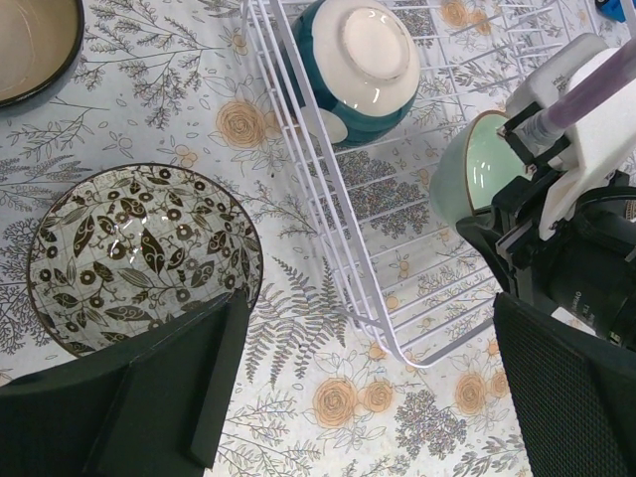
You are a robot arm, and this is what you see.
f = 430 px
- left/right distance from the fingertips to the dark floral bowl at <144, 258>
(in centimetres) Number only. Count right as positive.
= -14.6
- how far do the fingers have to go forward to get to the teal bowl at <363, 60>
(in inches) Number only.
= 8.2
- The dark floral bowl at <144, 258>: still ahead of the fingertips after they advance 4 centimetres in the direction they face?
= Yes.
